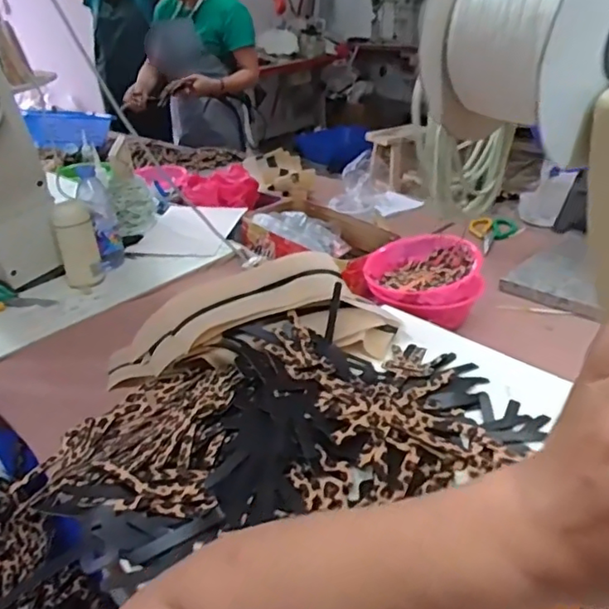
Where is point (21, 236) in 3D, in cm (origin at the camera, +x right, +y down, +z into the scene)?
(-51.3, -12.3, 102.3)

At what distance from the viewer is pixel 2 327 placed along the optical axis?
3.039 feet

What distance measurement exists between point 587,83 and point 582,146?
23 mm

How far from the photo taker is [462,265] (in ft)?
3.353

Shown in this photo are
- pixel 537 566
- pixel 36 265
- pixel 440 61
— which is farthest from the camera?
pixel 36 265

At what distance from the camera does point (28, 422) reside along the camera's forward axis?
860 millimetres

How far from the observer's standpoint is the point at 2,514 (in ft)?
2.844

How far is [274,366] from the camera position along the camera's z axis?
2.381 ft

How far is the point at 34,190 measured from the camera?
974 mm

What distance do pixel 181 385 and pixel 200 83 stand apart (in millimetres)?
1475

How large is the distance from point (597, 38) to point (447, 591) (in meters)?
0.217

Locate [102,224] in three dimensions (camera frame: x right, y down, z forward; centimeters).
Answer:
(-38.1, -15.0, 107.1)

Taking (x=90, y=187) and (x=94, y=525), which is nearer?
(x=94, y=525)

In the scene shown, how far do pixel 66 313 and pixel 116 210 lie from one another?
27.8cm

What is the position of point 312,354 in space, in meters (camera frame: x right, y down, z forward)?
(0.008, 0.062, 0.760)

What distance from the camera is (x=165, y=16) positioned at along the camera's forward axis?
2207mm

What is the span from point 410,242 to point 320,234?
8.63 inches

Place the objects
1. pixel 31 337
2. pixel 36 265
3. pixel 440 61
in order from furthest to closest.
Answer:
pixel 36 265
pixel 31 337
pixel 440 61

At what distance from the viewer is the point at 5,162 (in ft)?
2.982

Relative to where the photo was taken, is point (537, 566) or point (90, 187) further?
point (90, 187)

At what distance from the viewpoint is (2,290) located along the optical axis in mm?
1011

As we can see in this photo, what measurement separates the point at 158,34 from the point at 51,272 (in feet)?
4.838
